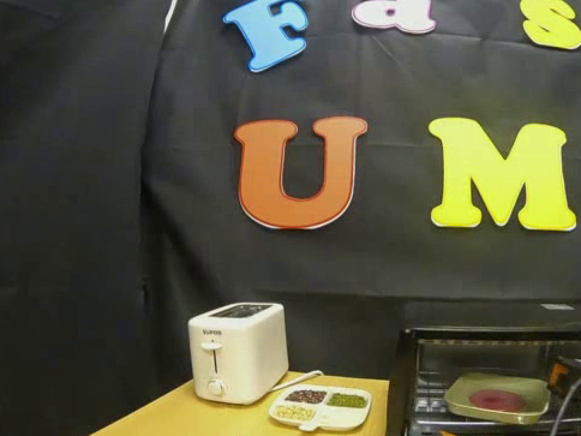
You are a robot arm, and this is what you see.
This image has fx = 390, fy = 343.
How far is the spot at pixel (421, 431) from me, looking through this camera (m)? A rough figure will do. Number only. 0.38
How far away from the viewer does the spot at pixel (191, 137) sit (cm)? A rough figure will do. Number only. 90
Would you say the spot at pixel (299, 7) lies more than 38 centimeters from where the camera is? Yes.
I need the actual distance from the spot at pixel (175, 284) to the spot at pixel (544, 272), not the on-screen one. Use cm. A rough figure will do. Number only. 85
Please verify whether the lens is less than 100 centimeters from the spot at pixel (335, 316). Yes.
